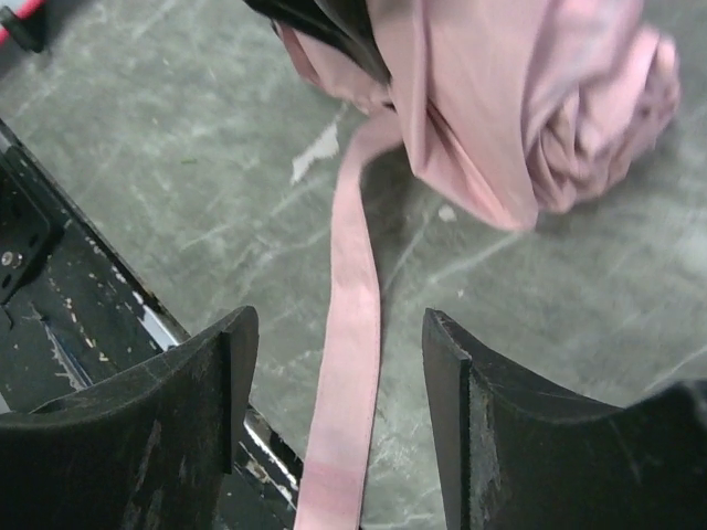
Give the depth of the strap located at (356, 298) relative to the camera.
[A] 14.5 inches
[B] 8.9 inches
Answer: B
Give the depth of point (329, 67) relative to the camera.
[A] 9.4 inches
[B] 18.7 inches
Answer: A
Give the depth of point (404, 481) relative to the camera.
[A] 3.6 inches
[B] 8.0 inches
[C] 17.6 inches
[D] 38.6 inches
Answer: B
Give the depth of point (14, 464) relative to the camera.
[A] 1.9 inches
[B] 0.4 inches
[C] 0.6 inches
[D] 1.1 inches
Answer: A
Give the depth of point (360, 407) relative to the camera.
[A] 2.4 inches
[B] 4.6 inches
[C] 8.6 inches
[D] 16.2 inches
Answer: C
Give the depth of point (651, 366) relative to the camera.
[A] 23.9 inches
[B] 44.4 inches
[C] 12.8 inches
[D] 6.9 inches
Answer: D
